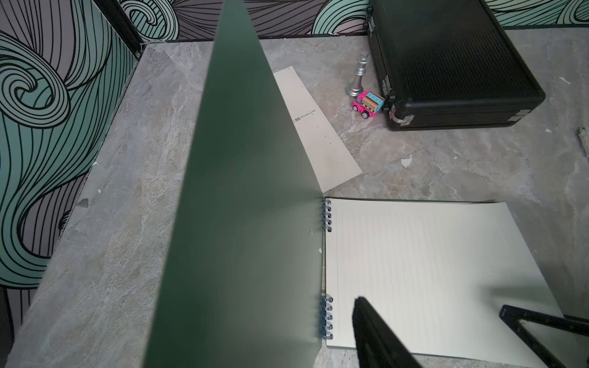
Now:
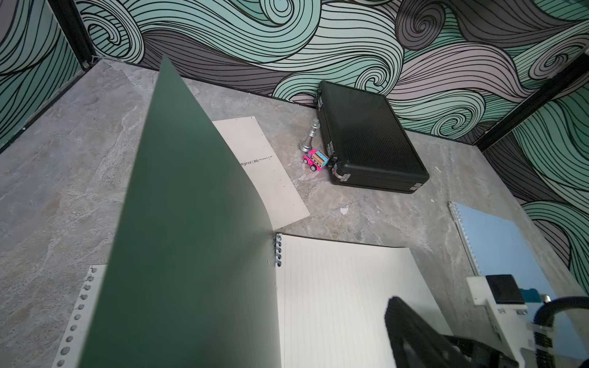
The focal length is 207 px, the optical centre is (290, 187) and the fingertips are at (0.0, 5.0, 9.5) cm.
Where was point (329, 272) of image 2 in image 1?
[388, 236]
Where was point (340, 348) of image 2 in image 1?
[402, 317]
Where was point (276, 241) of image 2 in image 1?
[325, 206]
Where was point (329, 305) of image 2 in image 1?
[389, 272]
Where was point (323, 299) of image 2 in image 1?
[381, 265]
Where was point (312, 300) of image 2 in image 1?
[368, 266]
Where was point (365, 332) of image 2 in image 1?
[434, 302]
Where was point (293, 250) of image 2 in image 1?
[344, 215]
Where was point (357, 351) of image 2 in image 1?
[424, 321]
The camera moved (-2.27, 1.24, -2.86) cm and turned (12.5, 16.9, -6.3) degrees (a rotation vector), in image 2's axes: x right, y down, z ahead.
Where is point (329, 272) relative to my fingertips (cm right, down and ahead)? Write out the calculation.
Match in image 1: (388, 236)
Lens distortion: small, but non-square pixels can throw off triangulation
Depth ≈ 33.0 cm
Right of the camera ≈ 6.2 cm
Down from the camera ≈ 12.7 cm
From the fingertips = (right, down, depth) − fingertips = (6.2, 12.7, 33.0) − (0.0, 5.0, 9.5) = (6.2, 7.7, 23.5) cm
Between the fingers? no
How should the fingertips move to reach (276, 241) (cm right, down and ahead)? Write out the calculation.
Match in image 1: (325, 206)
Lens distortion: small
Without the rotation = (325, 206) rotated by (-12.5, -16.9, 6.3) degrees = (259, 254)
Parallax in x = 259 − 276 = -17 px
Pixels from centre = 259 − 290 = -31 px
Depth = (focal length × move right − pixels from centre × move ahead) / parallax = (207 × (-2.27) − (-31) × (-2.86)) / (-17) = (-469.89 − 88.66) / (-17) = -558.55 / (-17) = 32.9 cm
Right of the camera ≈ -2.3 cm
Down from the camera ≈ 8.0 cm
From the fingertips = (right, down, depth) − fingertips = (-2.3, 8.0, 32.9) − (0.0, 5.0, 9.5) = (-2.3, 3.0, 23.4) cm
Between the fingers? no
